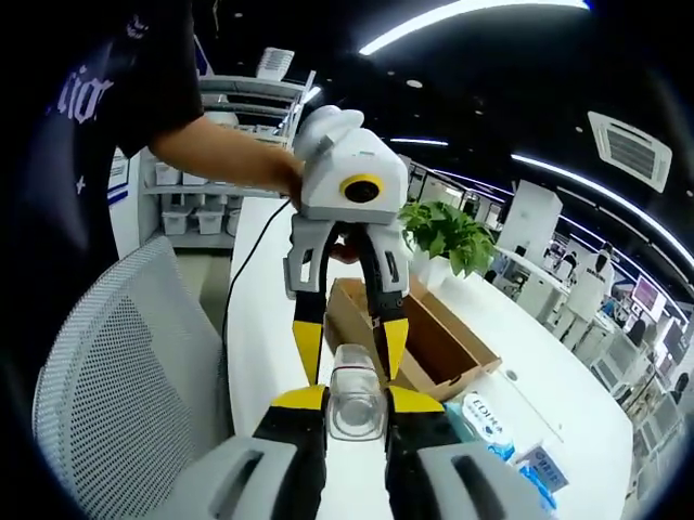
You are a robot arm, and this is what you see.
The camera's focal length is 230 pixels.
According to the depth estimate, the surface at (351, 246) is 19.7 cm from the camera.
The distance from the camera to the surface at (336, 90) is 319.5 cm.
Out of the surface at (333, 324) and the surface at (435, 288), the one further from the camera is the surface at (435, 288).
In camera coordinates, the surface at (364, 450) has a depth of 24.7 cm.
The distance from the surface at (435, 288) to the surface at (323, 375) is 58.2 cm.
